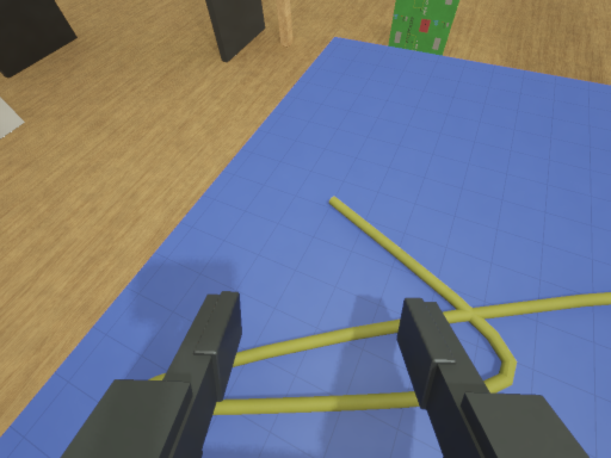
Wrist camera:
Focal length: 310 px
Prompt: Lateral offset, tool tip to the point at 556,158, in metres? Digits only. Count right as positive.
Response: 0.183

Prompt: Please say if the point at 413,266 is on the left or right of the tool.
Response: right

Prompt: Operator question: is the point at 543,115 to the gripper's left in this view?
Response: Nope.

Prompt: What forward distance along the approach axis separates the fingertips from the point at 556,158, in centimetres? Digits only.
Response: 12.6

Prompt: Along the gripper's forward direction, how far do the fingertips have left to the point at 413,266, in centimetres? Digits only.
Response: 4.6

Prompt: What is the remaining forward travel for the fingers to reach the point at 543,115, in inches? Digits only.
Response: 6.7

